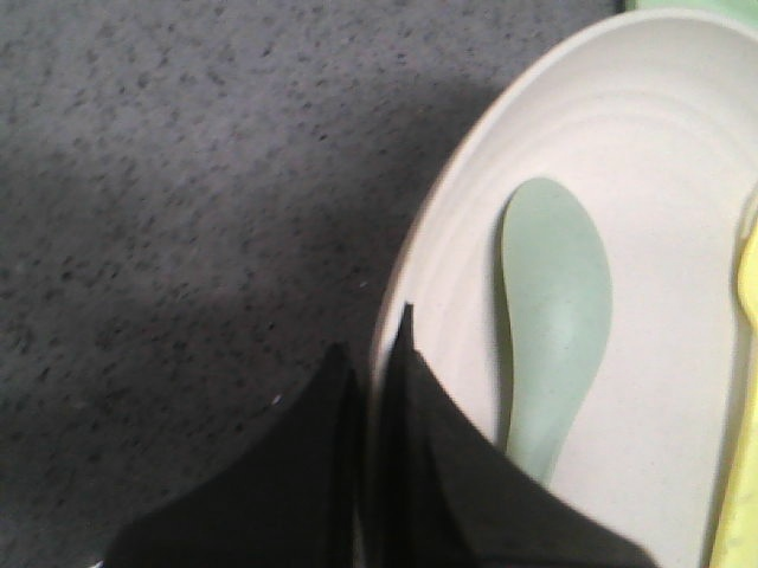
[INFO] approx. length of the green-teal spoon: 8.2cm
[INFO] real distance the plate at (637, 113) to the green-teal spoon at (557, 272): 5.8cm
[INFO] estimated depth of the plate: 18.5cm
